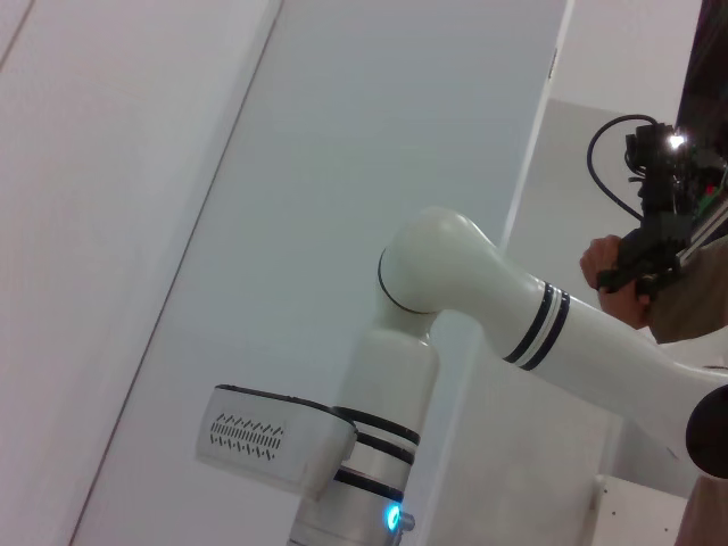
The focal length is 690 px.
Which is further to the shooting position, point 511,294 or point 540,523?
point 540,523

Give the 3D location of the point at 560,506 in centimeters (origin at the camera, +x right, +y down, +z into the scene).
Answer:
(49.3, 56.0, 169.5)

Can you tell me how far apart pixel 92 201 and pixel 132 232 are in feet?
0.288

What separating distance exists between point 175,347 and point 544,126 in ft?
4.758

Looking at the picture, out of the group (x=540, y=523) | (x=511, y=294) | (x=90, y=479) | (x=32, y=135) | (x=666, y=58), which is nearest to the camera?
(x=511, y=294)

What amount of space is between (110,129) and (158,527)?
0.464 m

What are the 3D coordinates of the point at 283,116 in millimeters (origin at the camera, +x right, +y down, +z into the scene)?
(-100, -220, 957)

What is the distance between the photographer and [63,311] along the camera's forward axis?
713mm

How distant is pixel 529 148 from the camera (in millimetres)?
916

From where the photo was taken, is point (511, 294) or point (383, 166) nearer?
point (511, 294)

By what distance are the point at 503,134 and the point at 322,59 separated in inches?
10.76

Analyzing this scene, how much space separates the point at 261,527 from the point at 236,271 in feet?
1.041

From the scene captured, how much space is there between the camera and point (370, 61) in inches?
37.80

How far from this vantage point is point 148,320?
2.892ft

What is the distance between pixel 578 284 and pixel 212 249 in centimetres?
124.7

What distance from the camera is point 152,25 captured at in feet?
2.394

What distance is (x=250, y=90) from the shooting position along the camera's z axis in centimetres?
97.5

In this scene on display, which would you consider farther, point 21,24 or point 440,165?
point 440,165

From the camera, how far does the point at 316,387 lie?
2.803 ft

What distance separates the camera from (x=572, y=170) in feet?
6.440

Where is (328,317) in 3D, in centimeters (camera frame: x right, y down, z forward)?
(-3.6, 5.3, 87.5)

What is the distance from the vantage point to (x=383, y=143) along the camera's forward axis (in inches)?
36.51

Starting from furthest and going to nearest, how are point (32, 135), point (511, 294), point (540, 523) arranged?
point (540, 523)
point (32, 135)
point (511, 294)
